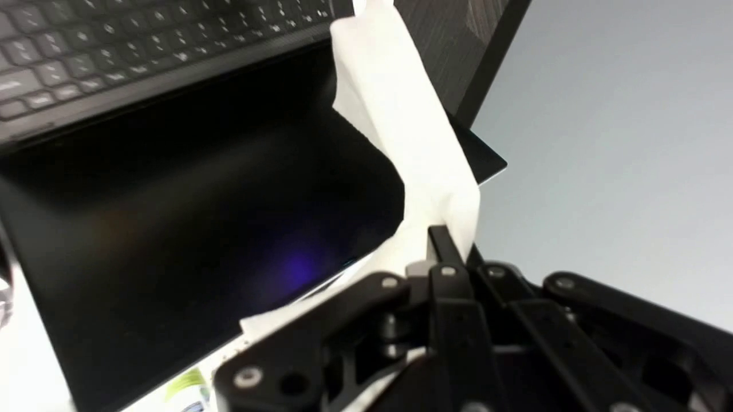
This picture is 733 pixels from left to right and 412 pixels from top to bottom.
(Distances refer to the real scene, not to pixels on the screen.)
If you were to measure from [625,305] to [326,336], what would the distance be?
78 mm

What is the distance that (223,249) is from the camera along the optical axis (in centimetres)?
28.8

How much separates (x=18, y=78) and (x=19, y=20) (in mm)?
39

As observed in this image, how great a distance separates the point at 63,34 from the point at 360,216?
0.822ft

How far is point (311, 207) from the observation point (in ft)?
1.042

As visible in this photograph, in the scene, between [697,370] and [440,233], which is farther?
[440,233]

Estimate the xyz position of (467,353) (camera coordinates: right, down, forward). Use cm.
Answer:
(2.0, 3.0, 8.5)

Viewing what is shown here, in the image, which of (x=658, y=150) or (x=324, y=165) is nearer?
(x=324, y=165)

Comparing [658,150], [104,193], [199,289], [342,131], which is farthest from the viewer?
[658,150]

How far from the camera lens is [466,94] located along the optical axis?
86.38 inches

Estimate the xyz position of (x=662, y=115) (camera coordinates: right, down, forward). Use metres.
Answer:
(1.024, -0.325, 1.470)

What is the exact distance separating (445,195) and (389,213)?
0.156m

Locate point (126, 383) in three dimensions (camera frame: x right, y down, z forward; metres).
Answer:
(-0.133, 0.097, 0.231)

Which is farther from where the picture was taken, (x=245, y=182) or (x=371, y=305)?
(x=245, y=182)

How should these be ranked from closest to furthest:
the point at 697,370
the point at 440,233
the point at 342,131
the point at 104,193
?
the point at 697,370 < the point at 440,233 < the point at 104,193 < the point at 342,131

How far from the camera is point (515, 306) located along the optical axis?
103 millimetres

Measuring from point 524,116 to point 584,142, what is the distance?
1.084 ft

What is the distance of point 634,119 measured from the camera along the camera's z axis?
1.541 meters

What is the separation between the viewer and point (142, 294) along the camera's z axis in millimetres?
262

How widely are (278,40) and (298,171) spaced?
0.153 metres

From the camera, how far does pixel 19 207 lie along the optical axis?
28.6 cm

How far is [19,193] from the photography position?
0.293 meters

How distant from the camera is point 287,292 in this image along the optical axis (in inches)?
10.92
